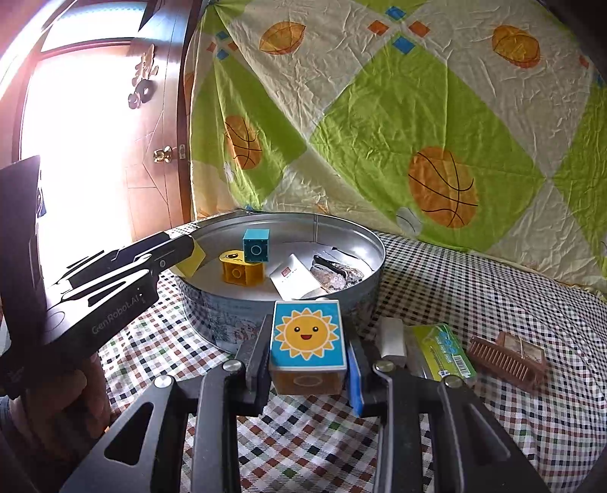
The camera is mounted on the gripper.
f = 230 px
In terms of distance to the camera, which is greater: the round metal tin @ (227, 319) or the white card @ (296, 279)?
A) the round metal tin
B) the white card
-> B)
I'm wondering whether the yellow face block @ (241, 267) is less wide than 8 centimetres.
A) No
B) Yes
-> B)
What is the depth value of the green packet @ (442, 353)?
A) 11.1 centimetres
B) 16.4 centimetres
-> B)
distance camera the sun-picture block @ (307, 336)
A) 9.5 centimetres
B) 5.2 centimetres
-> A)
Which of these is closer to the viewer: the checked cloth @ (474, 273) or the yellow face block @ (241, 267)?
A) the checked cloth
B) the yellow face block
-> B)
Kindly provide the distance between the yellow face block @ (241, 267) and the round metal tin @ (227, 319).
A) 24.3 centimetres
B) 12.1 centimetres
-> B)
